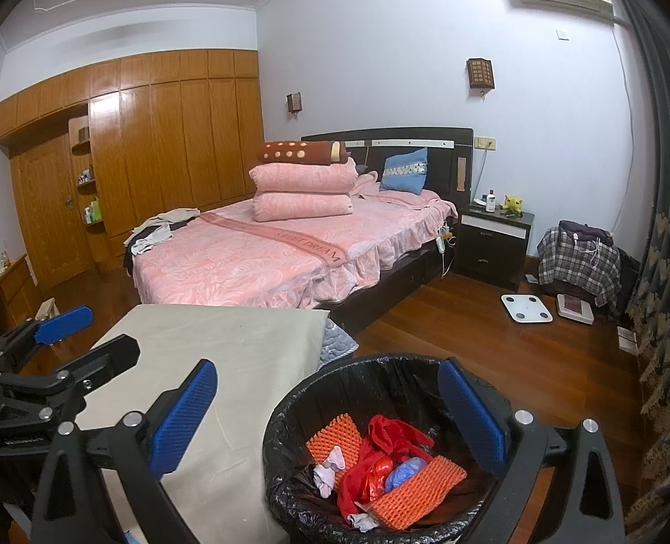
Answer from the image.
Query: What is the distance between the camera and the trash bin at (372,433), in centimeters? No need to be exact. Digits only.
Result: 39
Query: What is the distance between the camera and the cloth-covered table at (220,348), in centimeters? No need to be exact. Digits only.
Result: 52
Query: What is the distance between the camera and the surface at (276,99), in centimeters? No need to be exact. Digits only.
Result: 304
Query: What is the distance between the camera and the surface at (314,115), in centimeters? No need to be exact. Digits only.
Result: 273
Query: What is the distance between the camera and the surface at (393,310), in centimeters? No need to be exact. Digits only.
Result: 148
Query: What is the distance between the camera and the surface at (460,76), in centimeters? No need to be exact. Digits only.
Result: 156
